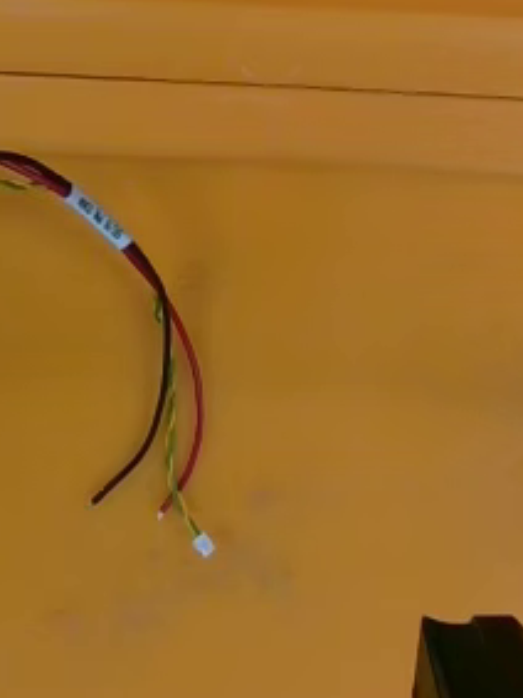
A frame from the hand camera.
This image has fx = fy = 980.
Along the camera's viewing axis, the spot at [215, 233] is 0.257 m out.
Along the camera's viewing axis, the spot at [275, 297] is 0.265 m out.
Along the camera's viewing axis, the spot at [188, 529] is 0.297 m out.
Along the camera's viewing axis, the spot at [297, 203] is 0.254 m out.
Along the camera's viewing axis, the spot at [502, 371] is 0.276 m out.
